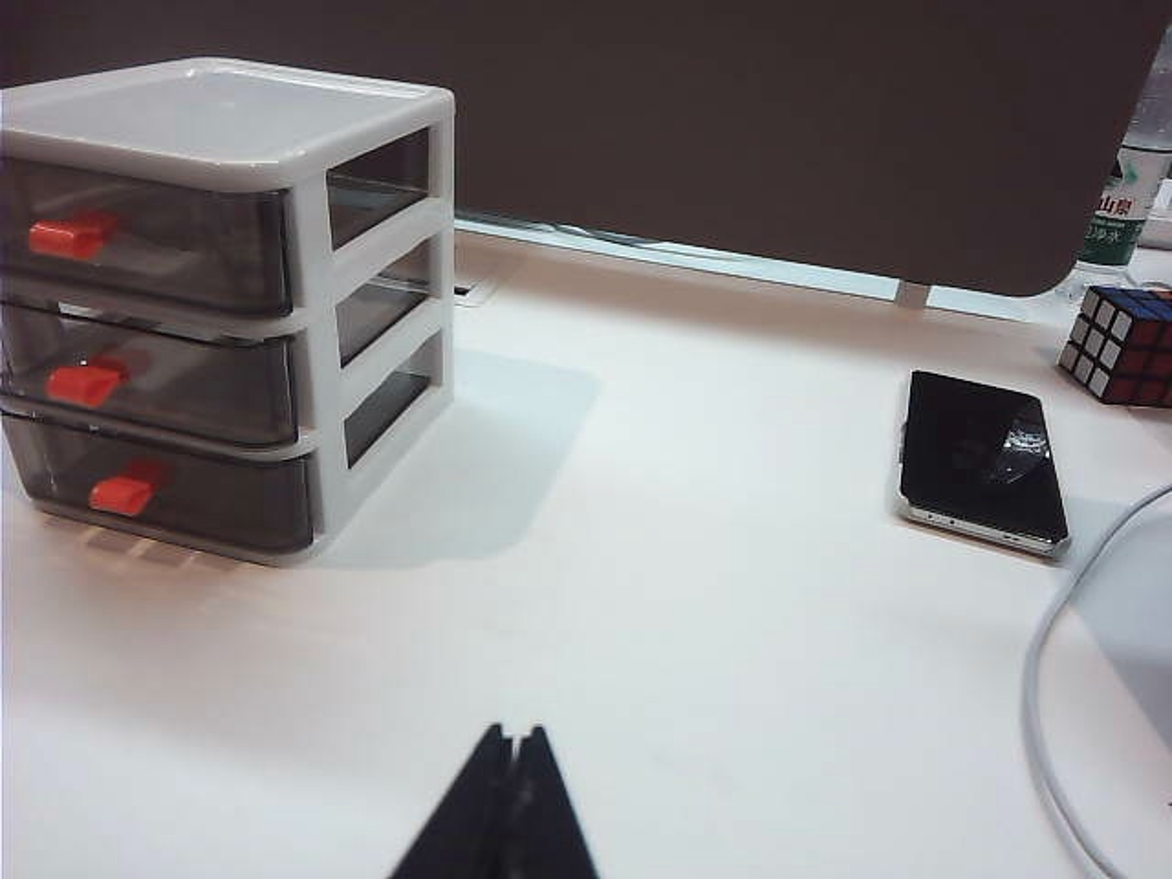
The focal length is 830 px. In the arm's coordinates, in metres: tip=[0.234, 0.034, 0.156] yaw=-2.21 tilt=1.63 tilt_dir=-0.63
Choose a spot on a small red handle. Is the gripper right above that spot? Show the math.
Small red handle: pixel (85, 385)
Where the gripper would land: below the image
Error right in the image ≈ -0.163 m
Error up in the image ≈ 0.186 m
Image right, in the arm's axes = (cos(yaw), sin(yaw)) = (cos(-2.21), sin(-2.21)) = (-0.597, -0.803)
Image up, in the arm's axes = (-sin(yaw), cos(yaw)) = (0.803, -0.597)
Move = error right × image right + error up × image up = -0.163 × (-0.597, -0.803) + 0.186 × (0.803, -0.597) = (0.247, 0.020) m
Target = tip + move = (0.234, 0.034) + (0.247, 0.020) = (0.481, 0.054) m
Distance to move = √(0.247² + 0.020²) = 0.248 m
Lined up (within 0.02 m)? 0.248 ≥ 0.02, so no
